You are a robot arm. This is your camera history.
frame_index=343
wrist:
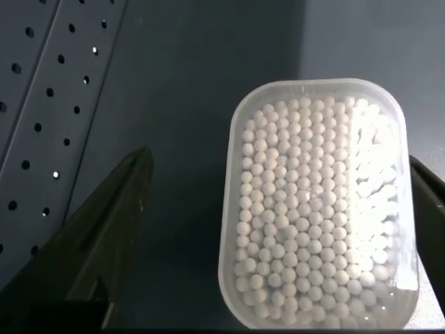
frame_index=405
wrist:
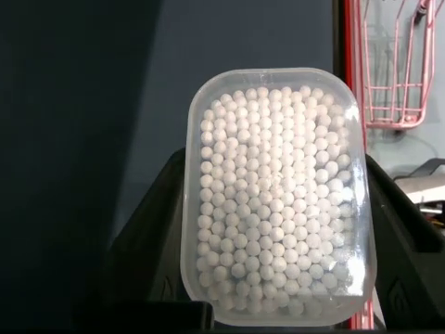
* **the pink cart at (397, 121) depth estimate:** 113.9 cm
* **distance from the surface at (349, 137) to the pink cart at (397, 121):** 122.5 cm
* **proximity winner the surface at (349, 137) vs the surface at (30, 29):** the surface at (349, 137)
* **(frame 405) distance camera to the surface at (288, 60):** 21.0 cm
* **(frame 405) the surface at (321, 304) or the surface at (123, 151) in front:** the surface at (321, 304)
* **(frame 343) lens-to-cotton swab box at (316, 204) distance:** 9.4 cm
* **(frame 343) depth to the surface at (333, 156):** 9.7 cm
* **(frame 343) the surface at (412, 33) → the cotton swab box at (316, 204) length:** 16.3 cm
